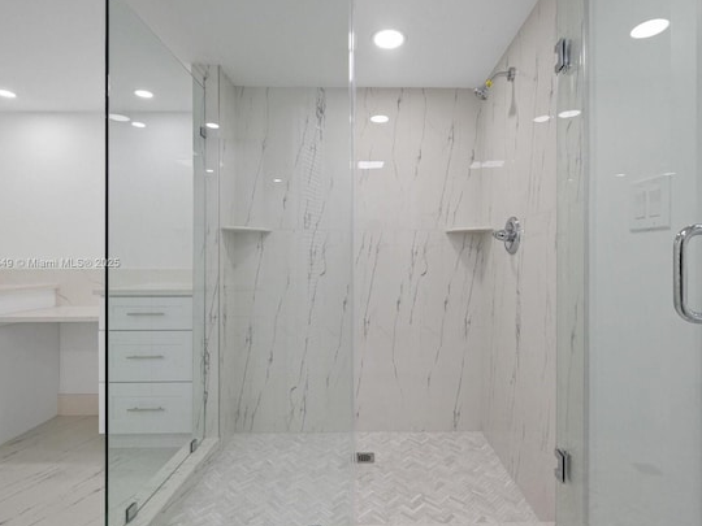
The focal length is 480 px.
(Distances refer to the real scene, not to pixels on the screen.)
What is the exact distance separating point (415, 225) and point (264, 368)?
174 cm

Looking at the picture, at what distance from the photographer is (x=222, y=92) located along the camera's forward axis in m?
1.66

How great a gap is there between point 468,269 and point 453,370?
2.18 feet

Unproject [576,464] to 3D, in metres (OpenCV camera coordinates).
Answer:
(0.72, 0.65, 1.52)

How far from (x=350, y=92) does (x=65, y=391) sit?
336 centimetres

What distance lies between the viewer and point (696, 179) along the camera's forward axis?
905mm

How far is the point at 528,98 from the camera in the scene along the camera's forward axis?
214 cm

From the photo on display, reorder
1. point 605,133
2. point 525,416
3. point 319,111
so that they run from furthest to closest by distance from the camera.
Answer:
point 525,416
point 319,111
point 605,133

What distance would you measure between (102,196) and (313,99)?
280 cm

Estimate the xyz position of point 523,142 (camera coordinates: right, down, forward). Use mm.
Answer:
(798, -559, 2200)

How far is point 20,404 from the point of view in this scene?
327cm

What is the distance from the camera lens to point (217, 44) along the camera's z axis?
65.6 inches

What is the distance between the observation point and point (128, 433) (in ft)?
5.70

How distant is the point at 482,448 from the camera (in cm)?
278

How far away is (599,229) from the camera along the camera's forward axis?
134 centimetres

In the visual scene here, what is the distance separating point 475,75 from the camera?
287cm

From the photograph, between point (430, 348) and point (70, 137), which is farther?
point (70, 137)

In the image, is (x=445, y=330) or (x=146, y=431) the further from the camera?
(x=445, y=330)

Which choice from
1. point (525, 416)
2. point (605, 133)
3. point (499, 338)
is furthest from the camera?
point (499, 338)

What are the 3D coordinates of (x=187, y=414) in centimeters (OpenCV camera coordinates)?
(-58, 55, 175)

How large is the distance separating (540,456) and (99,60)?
302cm

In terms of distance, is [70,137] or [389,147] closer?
[389,147]

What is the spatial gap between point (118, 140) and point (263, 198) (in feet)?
1.81
